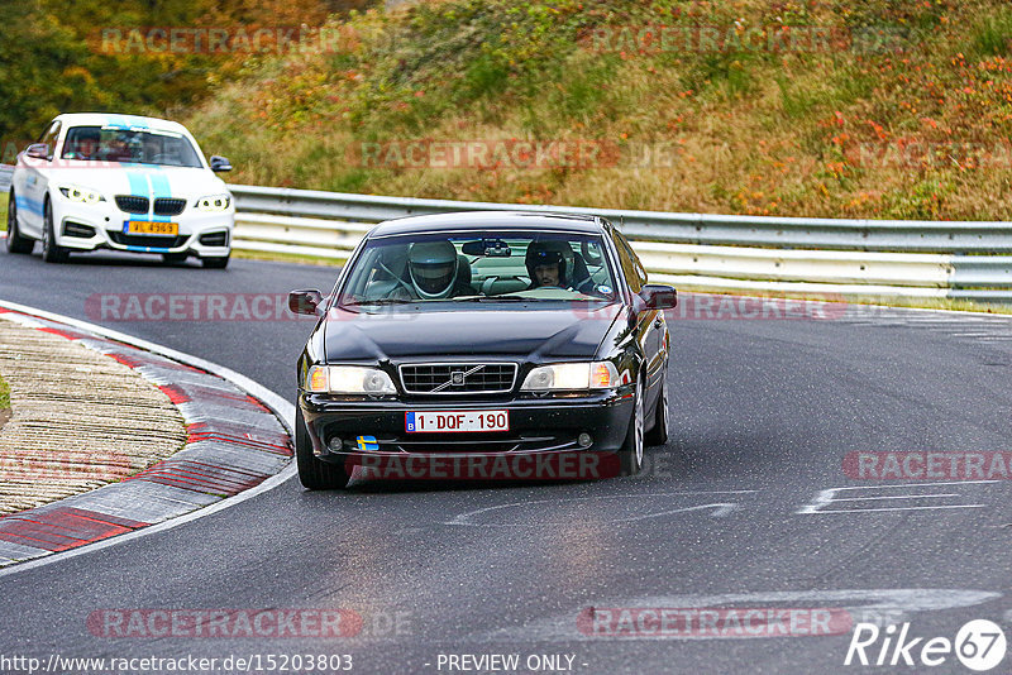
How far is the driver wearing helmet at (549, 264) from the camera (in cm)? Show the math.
Edge pixels: (546, 240), (546, 287)
Actual size ~ 27.8 cm
Apparent size = 287 - 240 = 47 px
Focal length ~ 3320 px
Distance from the camera = focal length * actual size / apparent size = 3320 * 27.8 / 47 = 1963.7 cm
